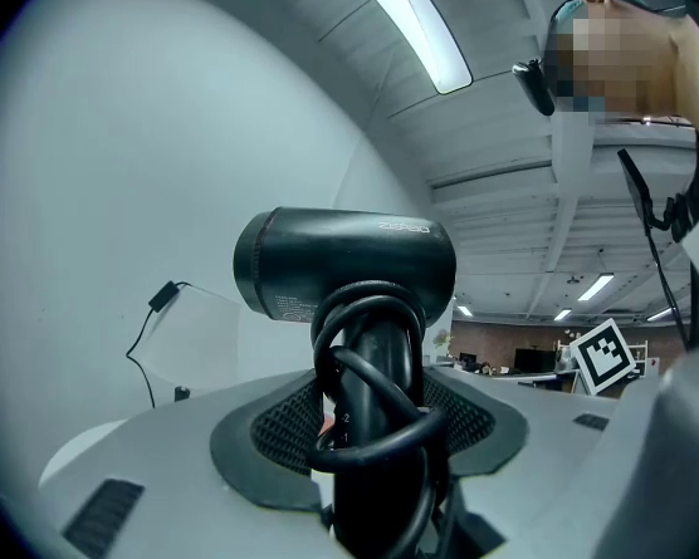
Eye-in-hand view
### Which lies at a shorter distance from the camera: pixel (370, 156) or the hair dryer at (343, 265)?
hair dryer at (343, 265)

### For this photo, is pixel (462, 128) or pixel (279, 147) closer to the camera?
pixel (279, 147)

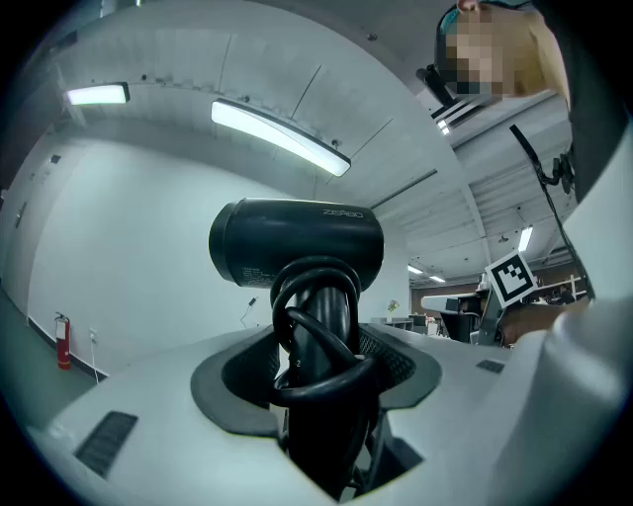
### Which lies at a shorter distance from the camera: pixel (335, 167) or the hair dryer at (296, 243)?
hair dryer at (296, 243)

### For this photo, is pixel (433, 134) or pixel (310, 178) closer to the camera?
pixel (433, 134)

